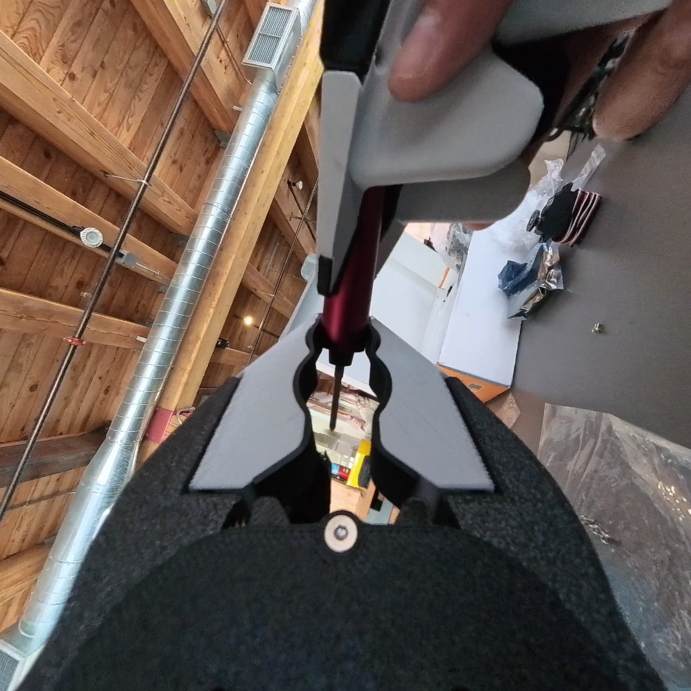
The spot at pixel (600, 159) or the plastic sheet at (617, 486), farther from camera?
spot at pixel (600, 159)
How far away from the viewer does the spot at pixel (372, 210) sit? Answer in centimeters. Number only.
10.7
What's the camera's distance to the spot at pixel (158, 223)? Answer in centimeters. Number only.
284.8
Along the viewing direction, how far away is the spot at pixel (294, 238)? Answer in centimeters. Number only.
481.5
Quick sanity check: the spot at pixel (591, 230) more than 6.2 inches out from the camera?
yep
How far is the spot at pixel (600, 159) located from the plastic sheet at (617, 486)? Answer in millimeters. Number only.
323
